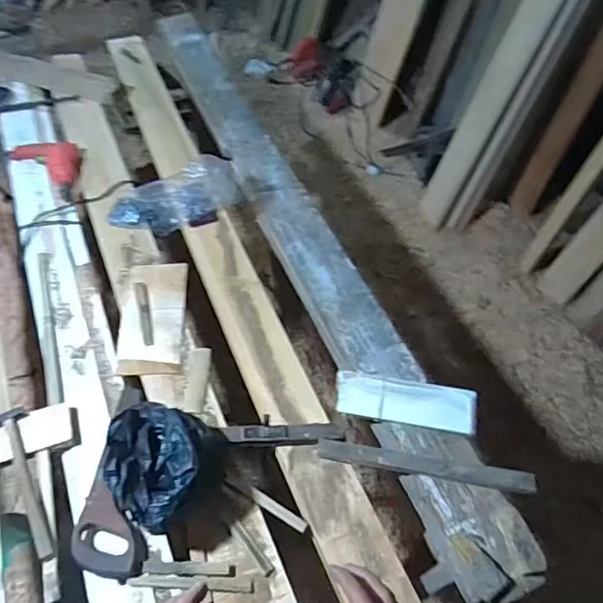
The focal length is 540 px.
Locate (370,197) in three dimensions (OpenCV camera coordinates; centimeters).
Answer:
(28.0, -41.9, 218.6)

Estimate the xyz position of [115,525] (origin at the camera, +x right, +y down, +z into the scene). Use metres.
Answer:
(-0.305, 0.367, 0.876)

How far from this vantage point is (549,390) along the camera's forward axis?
5.559 ft

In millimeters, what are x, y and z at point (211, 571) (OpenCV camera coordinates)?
(-147, 440, 870)

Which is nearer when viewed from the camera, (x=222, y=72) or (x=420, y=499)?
(x=420, y=499)

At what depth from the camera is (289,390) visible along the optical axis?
3.582ft

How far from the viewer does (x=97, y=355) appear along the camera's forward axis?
1108 mm

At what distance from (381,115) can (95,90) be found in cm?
119.0

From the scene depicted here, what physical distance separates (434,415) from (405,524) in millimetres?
468

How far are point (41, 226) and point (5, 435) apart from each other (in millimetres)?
572

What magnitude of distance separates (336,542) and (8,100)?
160.8 centimetres

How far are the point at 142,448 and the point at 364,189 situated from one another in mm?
1564

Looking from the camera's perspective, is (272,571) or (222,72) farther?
(222,72)

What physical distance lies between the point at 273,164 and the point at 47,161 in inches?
23.81

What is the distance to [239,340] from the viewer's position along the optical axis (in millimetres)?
1174

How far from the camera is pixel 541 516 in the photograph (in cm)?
146.6

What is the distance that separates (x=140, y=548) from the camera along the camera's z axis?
0.874 m

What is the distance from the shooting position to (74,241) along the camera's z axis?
1306 mm

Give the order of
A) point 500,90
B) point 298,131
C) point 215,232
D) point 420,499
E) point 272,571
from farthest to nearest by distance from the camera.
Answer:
point 298,131, point 500,90, point 215,232, point 420,499, point 272,571

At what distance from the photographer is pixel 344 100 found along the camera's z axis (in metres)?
2.418

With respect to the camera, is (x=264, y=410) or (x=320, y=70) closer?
(x=264, y=410)

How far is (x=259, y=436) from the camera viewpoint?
989mm

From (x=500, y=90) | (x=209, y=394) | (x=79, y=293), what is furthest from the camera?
(x=500, y=90)
